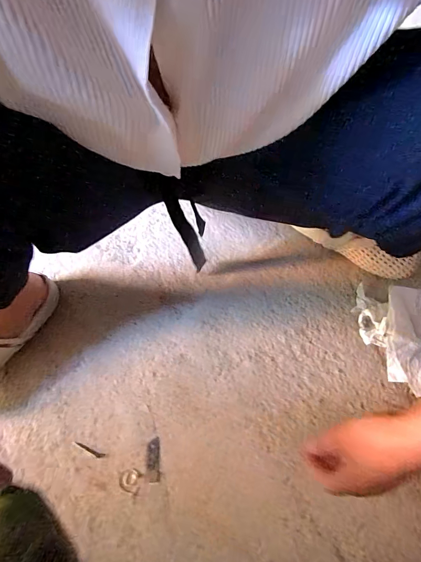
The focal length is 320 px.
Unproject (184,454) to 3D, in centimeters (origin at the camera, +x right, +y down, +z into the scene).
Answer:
(-3.7, 24.5, 45.6)

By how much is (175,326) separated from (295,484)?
11.26 inches

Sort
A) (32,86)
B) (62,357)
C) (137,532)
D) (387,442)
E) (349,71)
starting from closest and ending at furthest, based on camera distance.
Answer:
(32,86), (349,71), (387,442), (137,532), (62,357)

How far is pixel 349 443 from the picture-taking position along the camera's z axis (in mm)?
309

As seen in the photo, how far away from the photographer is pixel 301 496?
43.4 cm

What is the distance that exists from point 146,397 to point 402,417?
13.52 inches

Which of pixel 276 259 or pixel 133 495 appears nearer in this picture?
pixel 133 495

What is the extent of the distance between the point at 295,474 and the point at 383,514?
0.12 metres

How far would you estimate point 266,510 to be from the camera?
0.43 metres

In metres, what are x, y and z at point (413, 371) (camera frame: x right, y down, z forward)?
(0.318, 0.142, 0.505)

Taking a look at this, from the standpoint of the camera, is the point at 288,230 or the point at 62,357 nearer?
the point at 62,357

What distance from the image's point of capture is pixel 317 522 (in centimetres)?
42.3

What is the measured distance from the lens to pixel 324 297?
22.58 inches

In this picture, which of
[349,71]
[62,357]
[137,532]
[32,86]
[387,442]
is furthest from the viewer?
[62,357]

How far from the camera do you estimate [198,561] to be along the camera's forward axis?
0.40m

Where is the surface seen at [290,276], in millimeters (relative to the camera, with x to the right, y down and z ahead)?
(146, -8, 587)

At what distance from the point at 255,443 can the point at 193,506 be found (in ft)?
0.38

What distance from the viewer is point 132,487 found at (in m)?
0.44

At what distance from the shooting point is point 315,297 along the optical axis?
1.878ft

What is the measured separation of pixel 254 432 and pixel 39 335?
37.0cm

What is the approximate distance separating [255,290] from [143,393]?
0.25 m

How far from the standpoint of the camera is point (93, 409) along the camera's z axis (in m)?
0.48

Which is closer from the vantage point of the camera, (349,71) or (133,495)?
(349,71)
